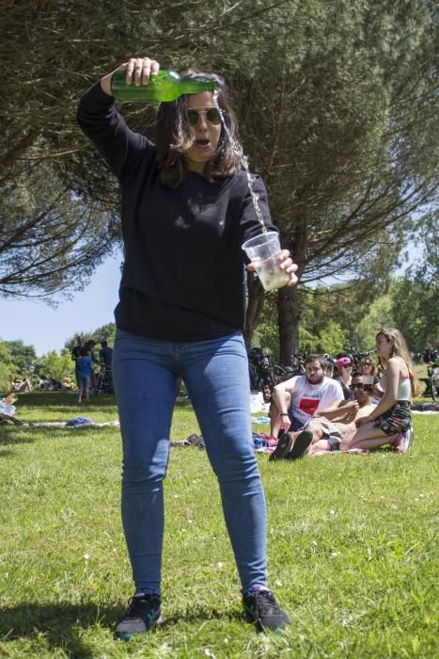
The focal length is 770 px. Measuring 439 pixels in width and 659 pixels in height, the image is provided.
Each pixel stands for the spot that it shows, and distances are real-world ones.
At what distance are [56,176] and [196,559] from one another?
1697 centimetres

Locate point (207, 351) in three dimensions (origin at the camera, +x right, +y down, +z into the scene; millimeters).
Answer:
(-43, 77, 2678)

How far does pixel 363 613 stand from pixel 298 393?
6183mm

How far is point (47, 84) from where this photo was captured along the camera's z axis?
32.1ft

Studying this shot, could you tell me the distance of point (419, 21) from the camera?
1702cm

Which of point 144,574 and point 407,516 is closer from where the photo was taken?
point 144,574

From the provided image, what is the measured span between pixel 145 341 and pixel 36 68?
802 cm

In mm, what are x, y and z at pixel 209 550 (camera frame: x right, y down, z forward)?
(-51, 1097, 3822)

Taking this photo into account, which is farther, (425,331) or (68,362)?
(68,362)

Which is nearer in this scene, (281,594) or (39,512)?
(281,594)

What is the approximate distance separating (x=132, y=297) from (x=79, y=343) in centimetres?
2059

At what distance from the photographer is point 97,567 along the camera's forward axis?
3.59 meters

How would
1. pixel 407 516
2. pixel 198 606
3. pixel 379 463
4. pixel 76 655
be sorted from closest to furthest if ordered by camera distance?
pixel 76 655 → pixel 198 606 → pixel 407 516 → pixel 379 463

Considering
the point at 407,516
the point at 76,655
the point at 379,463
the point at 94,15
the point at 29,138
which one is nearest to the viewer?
the point at 76,655

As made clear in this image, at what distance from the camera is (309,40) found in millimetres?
13070

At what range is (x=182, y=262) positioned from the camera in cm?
263

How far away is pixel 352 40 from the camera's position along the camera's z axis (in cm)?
1470

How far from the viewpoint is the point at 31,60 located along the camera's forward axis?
958 cm

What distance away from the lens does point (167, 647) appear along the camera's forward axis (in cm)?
248

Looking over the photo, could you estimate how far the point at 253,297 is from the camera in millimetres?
22906

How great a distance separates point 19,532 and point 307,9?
9.49m

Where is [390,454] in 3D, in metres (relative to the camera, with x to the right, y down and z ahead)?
(1.73, 1.26, 7.79)

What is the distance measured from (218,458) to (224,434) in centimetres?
9
